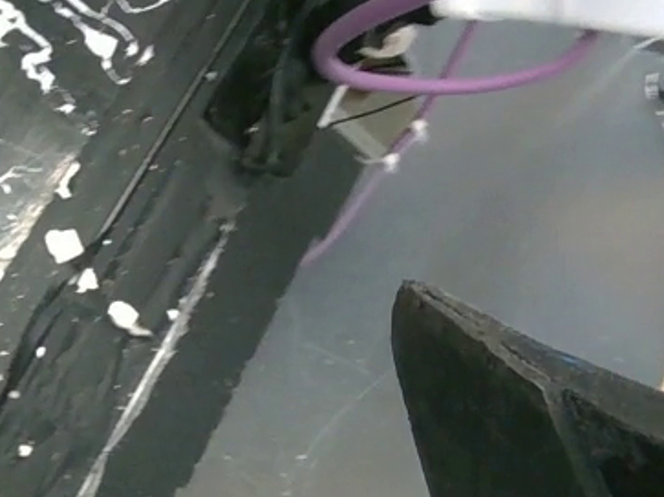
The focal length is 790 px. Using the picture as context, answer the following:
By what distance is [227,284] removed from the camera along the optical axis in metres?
0.48

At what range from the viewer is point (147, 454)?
44.4cm

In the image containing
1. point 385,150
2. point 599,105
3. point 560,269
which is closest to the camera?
point 385,150

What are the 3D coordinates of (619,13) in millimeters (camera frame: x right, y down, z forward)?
(119, -101, 362)

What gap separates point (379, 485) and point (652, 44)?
46.6 cm

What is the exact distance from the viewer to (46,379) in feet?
1.36

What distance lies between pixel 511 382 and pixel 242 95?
409 mm

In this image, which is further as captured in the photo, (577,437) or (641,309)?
(641,309)

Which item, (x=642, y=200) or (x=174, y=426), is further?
(x=642, y=200)

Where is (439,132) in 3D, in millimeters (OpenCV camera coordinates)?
(75, -85, 598)

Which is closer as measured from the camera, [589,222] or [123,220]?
[123,220]

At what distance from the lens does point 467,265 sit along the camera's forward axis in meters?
0.60

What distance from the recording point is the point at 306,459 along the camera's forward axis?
1.669 feet

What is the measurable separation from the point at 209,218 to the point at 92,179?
0.255 feet

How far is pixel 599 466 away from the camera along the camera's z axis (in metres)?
0.09

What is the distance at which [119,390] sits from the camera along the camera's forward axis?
0.44 m

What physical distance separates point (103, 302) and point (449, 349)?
1.128 feet

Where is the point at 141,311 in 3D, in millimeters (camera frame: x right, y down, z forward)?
(-111, 37, 452)

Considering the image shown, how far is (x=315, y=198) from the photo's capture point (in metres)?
0.53

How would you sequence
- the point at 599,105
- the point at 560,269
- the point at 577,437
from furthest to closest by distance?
1. the point at 599,105
2. the point at 560,269
3. the point at 577,437

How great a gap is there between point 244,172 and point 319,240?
69mm

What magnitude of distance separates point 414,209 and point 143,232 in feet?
0.68

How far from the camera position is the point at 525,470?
104mm
